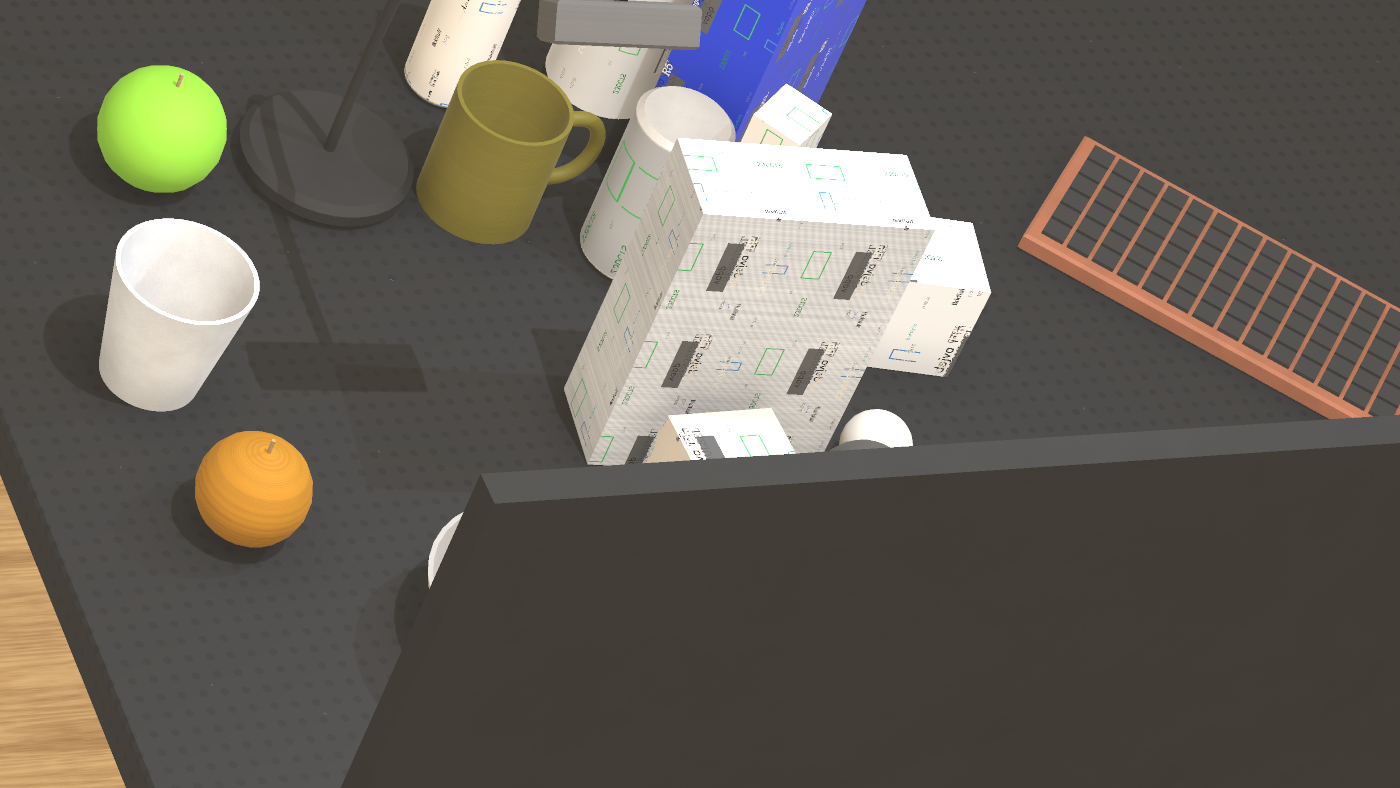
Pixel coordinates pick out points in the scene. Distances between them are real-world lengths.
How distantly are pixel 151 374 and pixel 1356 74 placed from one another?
41.88 inches

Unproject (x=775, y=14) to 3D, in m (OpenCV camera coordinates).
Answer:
(0.047, -0.237, 3.572)

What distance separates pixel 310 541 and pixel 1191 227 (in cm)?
75.7

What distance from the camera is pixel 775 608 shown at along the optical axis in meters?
2.971

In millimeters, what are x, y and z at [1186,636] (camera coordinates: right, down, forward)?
(267, 133, 3142)

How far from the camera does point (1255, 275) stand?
3849mm

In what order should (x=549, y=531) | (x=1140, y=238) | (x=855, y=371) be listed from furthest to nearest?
1. (x=1140, y=238)
2. (x=855, y=371)
3. (x=549, y=531)

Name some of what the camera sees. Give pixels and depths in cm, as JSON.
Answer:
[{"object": "box", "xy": [749, 293], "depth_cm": 344.4}, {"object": "cup", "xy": [172, 311], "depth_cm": 345.8}]

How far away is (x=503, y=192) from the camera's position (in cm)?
360.6

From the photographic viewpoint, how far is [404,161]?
363.9 centimetres

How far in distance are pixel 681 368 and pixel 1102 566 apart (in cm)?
49.0

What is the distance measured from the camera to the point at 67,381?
11.234 ft

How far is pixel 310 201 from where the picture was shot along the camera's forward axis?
358.5cm

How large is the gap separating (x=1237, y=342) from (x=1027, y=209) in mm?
170

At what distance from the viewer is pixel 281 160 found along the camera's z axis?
3600 millimetres

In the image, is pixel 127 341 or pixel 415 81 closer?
pixel 127 341

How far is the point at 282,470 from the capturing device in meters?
3.342

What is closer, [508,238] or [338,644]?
[338,644]
